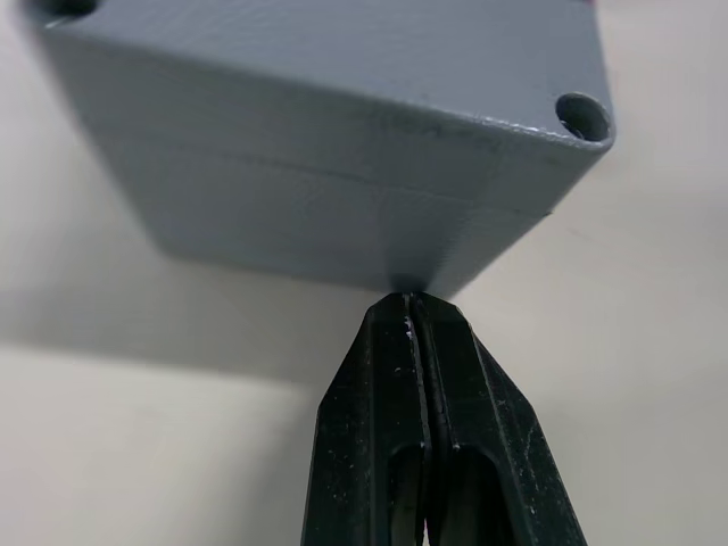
How far back from the lens is the spot at pixel column 249, row 458? No need to be exact. Reply in plain English.
9 centimeters from the camera.
The spot at pixel column 242, row 445 is how far from the camera? No need to be exact. Reply in plain English.
Roughly 9 centimeters.
At what distance from the camera does the box wall at pixel column 308, row 228 appear? No need to be exact. Reply in plain English.
8 centimeters or so.
